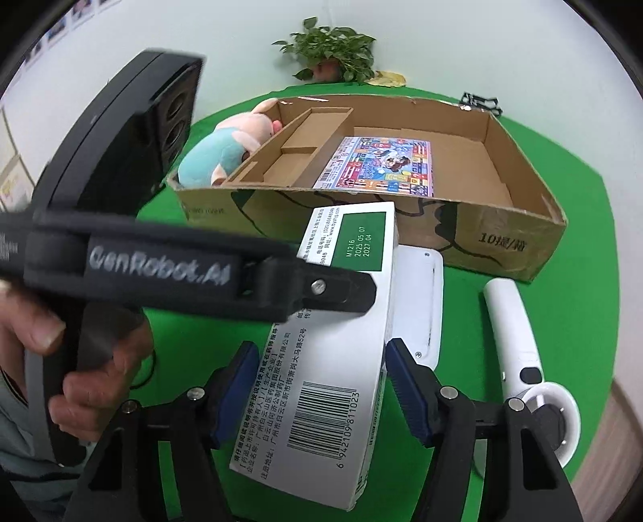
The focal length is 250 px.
The distance of the barcode at x=326, y=418 from the white handheld controller at x=519, y=341 is about 0.151 m.
With the white handheld controller at x=519, y=341 set to zero depth, the plush toy at x=225, y=153 sits at 0.133 m.
Comparing pixel x=343, y=87 and the colourful game box at x=382, y=169, the smaller distance from the camera belongs to the colourful game box at x=382, y=169.
Looking at the carton at x=502, y=241 and the barcode at x=326, y=418, what sits nearer the lens is the barcode.
Depth comparison of pixel x=284, y=78 and pixel x=394, y=102: the farther is pixel x=284, y=78.
